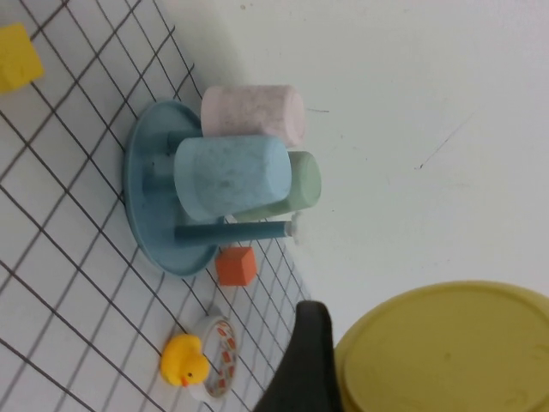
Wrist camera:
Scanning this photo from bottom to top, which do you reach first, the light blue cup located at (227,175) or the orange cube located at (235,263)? the orange cube
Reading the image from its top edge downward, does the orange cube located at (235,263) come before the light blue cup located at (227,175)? no
